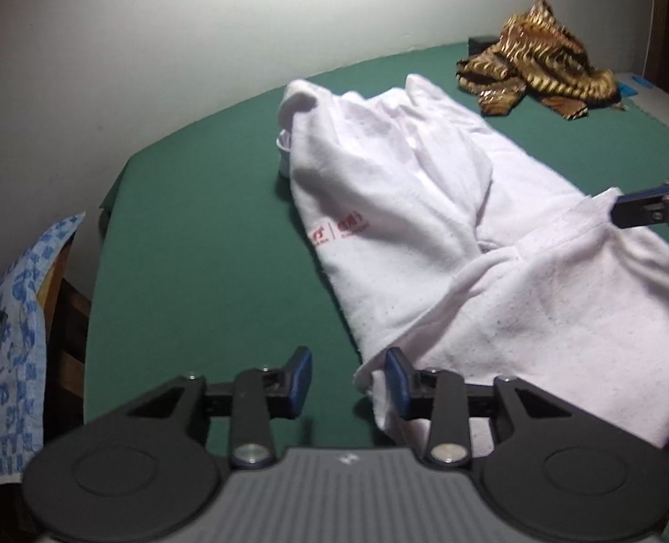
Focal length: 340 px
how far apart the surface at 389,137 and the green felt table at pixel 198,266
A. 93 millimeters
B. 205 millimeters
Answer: B
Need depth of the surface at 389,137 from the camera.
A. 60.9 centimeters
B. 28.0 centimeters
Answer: B
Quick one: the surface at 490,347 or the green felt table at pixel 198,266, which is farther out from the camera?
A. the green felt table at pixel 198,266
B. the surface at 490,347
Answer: A
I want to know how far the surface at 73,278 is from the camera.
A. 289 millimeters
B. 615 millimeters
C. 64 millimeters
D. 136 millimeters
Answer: B
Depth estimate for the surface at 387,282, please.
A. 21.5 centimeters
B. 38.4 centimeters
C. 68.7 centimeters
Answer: A
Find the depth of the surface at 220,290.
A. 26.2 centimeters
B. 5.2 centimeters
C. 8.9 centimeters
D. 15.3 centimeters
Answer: A
